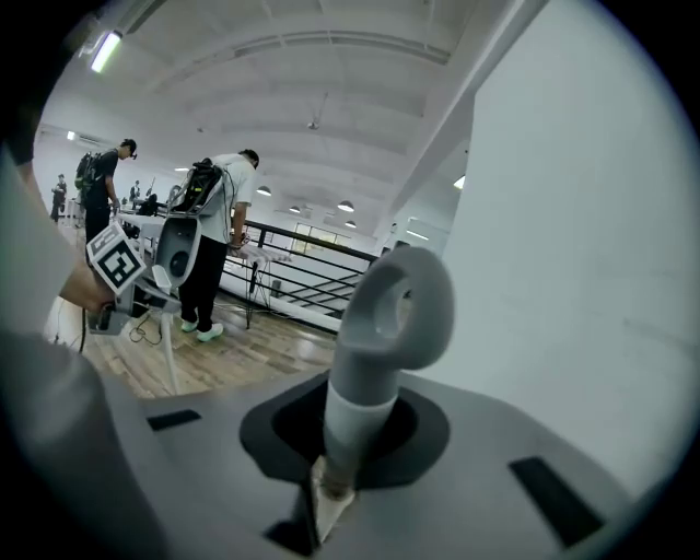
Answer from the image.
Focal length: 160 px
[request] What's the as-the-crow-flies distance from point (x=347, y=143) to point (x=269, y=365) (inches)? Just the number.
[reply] 185.1
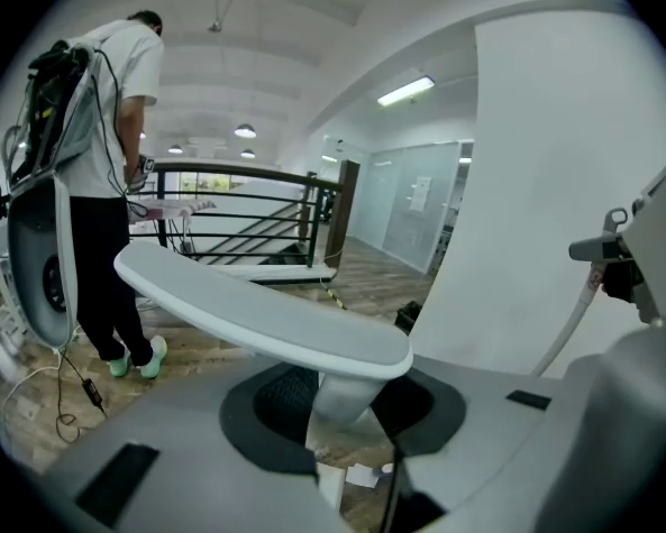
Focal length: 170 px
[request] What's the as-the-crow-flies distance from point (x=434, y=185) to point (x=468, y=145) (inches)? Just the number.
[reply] 36.1
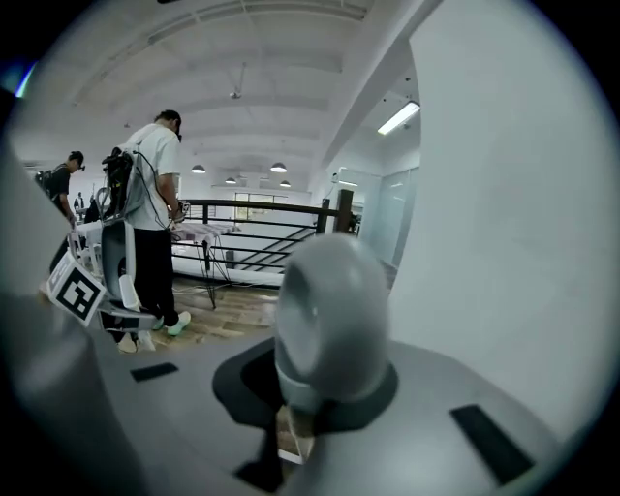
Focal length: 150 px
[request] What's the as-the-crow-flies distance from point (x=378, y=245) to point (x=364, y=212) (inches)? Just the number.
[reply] 42.7
